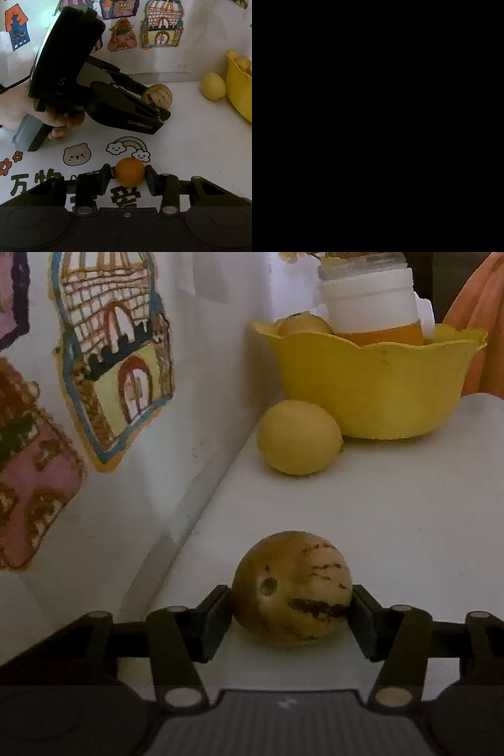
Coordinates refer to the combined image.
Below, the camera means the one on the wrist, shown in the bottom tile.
width across the brown streaked round fruit at 293,590:
5.0 centimetres.
range to the lemon at 298,437:
24.2 centimetres.
the lemon at 298,437 grip opening:
6.2 centimetres.
Distance (the white lid at 375,305, the lemon at 298,437):
12.8 centimetres.
the brown streaked round fruit at 293,590/the yellow scalloped bowl at 370,384 farther from lens:
The yellow scalloped bowl.
